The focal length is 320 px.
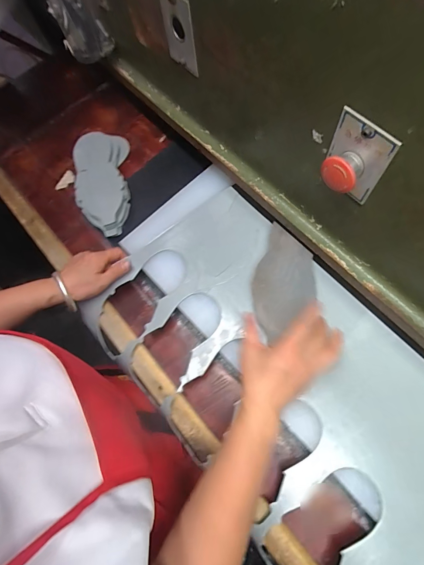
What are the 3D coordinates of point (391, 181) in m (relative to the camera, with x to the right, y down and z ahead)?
(0.169, -0.095, 0.300)

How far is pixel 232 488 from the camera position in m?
0.338

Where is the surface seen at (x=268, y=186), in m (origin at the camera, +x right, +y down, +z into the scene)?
(0.084, -0.144, 0.476)

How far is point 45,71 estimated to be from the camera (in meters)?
0.728

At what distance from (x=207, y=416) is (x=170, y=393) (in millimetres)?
65

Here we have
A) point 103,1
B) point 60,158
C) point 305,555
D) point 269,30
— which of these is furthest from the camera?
point 60,158

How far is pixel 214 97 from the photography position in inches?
18.10

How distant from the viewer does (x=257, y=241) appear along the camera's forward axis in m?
0.506

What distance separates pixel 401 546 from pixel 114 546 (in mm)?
348

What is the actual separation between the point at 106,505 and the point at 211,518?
0.137 meters

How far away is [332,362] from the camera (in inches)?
15.67

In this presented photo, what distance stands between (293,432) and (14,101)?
87.1cm

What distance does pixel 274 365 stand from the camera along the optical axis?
1.201 ft

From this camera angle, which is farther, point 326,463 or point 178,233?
point 178,233

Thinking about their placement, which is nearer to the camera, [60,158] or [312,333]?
[312,333]

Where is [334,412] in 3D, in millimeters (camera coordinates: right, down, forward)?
(161, 172, 420)

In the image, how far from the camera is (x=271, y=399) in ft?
1.195

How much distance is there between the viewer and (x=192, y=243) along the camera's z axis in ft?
1.714

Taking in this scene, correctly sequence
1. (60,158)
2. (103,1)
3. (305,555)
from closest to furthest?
1. (305,555)
2. (103,1)
3. (60,158)

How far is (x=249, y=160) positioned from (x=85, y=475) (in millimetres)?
437

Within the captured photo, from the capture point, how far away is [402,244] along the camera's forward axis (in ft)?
1.125

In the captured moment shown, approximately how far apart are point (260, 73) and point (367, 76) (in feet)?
0.414

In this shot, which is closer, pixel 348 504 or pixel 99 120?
pixel 348 504
